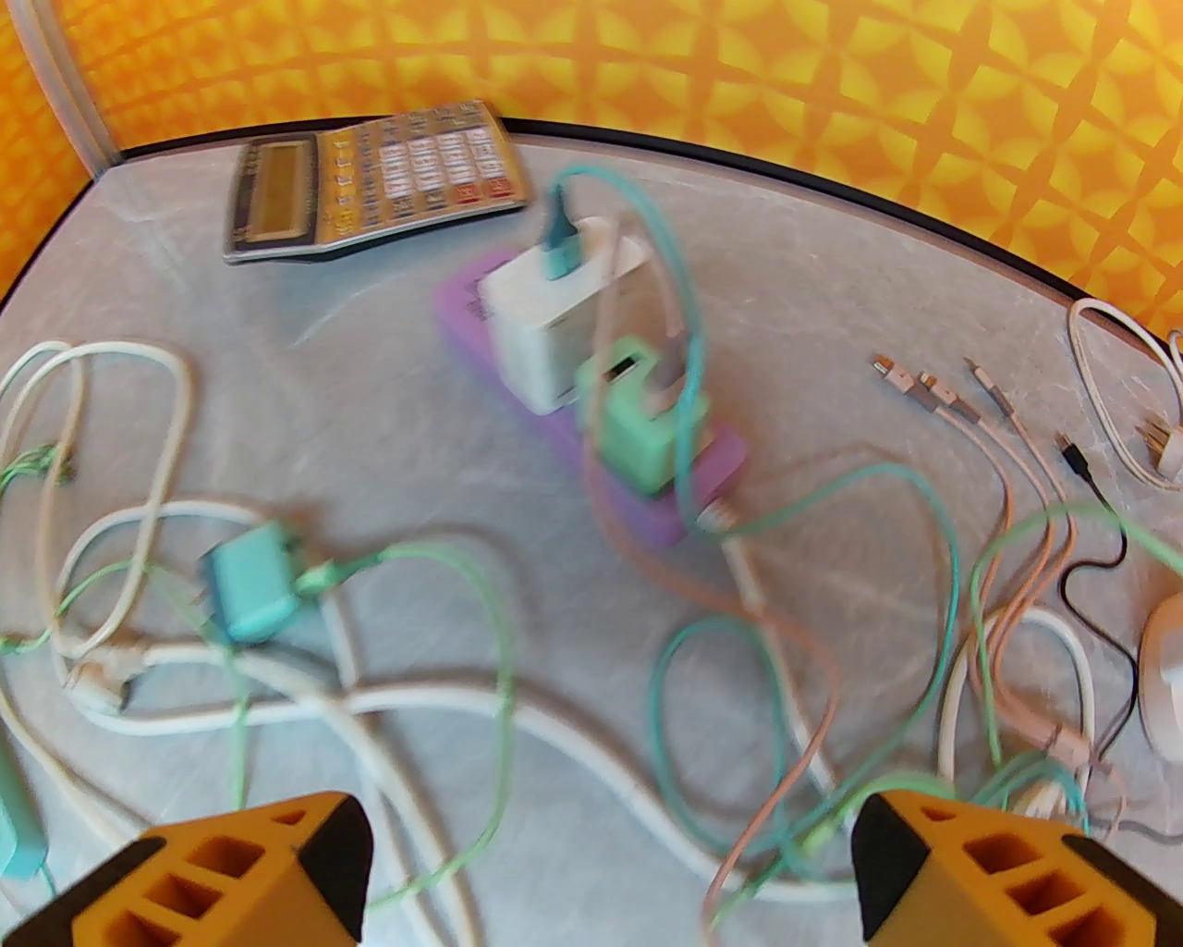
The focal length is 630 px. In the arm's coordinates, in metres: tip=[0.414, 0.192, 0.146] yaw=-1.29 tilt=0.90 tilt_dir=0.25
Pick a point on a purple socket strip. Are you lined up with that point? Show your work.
Purple socket strip: pixel (654, 521)
Spot straight below the gripper: (592, 789)
Gap right in the picture ≈ 0.023 m
Gap up in the picture ≈ 0.098 m
Picture right, in the arm's axes = (cos(yaw), sin(yaw)) = (cos(-1.29), sin(-1.29)) = (0.277, -0.961)
Picture up, in the arm's axes = (-sin(yaw), cos(yaw)) = (0.961, 0.277)
Move = gap right * picture right + gap up * picture up = 0.023 * (0.277, -0.961) + 0.098 * (0.961, 0.277) = (0.101, 0.005) m
Goal = tip + move = (0.414, 0.192) + (0.101, 0.005) = (0.515, 0.197) m
Length of the move = sqrt(0.101^2 + 0.005^2) = 0.101 m
Lined up (within 0.02 m)? 0.101 >= 0.02, so no
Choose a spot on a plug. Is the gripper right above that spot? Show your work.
Plug: pixel (560, 241)
Spot straight below the gripper: (592, 789)
Gap right in the picture ≈ -0.011 m
Gap up in the picture ≈ 0.163 m
Picture right, in the arm's axes = (cos(yaw), sin(yaw)) = (cos(-1.29), sin(-1.29)) = (0.277, -0.961)
Picture up, in the arm's axes = (-sin(yaw), cos(yaw)) = (0.961, 0.277)
Move = gap right * picture right + gap up * picture up = -0.011 * (0.277, -0.961) + 0.163 * (0.961, 0.277) = (0.154, 0.056) m
Goal = tip + move = (0.414, 0.192) + (0.154, 0.056) = (0.568, 0.248) m
Length of the move = sqrt(0.154^2 + 0.056^2) = 0.164 m
Lined up (within 0.02 m)? 0.164 >= 0.02, so no
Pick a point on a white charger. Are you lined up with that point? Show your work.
White charger: pixel (540, 320)
Spot straight below the gripper: (592, 789)
Gap right in the picture ≈ -0.017 m
Gap up in the picture ≈ 0.146 m
Picture right, in the arm's axes = (cos(yaw), sin(yaw)) = (cos(-1.29), sin(-1.29)) = (0.277, -0.961)
Picture up, in the arm's axes = (-sin(yaw), cos(yaw)) = (0.961, 0.277)
Move = gap right * picture right + gap up * picture up = -0.017 * (0.277, -0.961) + 0.146 * (0.961, 0.277) = (0.136, 0.057) m
Goal = tip + move = (0.414, 0.192) + (0.136, 0.057) = (0.550, 0.249) m
Length of the move = sqrt(0.136^2 + 0.057^2) = 0.147 m
Lined up (within 0.02 m)? 0.147 >= 0.02, so no
